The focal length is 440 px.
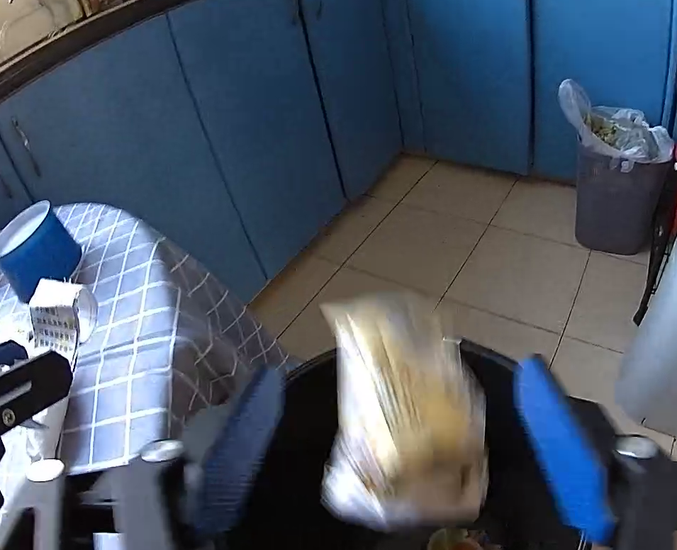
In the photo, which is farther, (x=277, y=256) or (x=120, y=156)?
(x=277, y=256)

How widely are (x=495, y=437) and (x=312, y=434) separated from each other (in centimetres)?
14.3

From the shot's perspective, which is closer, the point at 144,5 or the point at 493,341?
the point at 144,5

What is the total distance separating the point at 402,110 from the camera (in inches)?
54.12

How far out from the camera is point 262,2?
827mm

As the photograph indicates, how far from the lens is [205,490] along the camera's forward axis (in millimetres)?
71

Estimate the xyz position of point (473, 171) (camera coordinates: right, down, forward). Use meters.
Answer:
(0.443, -0.342, 1.369)

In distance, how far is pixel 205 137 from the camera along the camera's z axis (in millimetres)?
852

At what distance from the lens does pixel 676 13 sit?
651 mm

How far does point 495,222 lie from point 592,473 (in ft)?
3.908

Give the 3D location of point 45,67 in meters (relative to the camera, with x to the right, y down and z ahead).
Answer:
(-0.496, -0.322, 0.537)

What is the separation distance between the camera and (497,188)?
1279 millimetres

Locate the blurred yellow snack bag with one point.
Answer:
[402,420]

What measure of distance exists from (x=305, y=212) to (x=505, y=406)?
0.965 meters

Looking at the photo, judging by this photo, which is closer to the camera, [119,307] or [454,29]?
[119,307]

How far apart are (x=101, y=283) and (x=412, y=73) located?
1.216 meters

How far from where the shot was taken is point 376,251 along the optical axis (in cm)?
119.5

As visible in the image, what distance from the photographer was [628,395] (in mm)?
668
